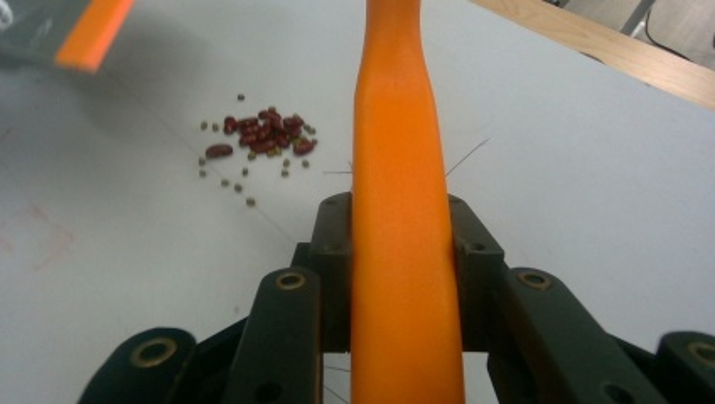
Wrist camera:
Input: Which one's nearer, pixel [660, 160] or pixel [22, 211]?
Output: pixel [22, 211]
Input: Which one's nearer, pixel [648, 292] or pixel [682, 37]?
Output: pixel [648, 292]
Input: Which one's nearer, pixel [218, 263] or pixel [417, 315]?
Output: pixel [417, 315]
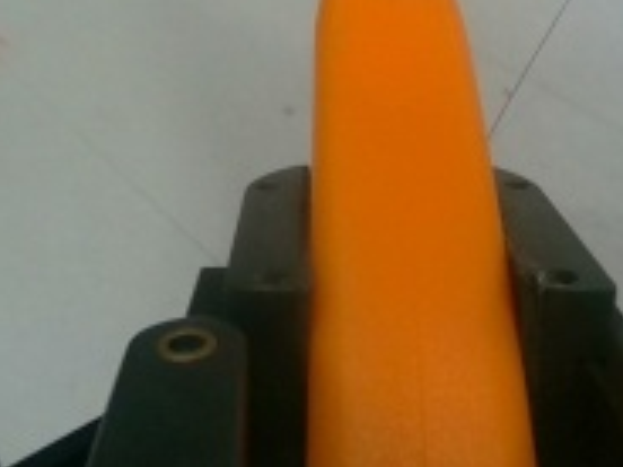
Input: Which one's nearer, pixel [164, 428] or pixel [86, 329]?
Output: pixel [164, 428]
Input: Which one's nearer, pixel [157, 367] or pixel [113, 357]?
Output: pixel [157, 367]
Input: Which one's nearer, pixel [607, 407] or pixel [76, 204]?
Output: pixel [607, 407]
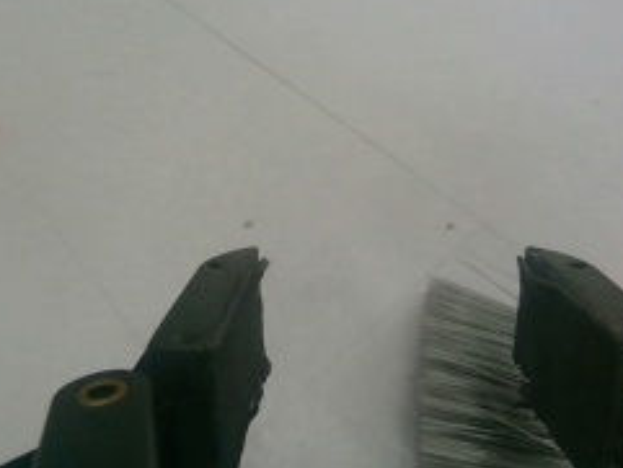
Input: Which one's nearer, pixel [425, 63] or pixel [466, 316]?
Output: pixel [466, 316]
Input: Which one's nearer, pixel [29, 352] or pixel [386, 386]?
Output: pixel [386, 386]
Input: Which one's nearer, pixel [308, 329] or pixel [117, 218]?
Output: pixel [308, 329]
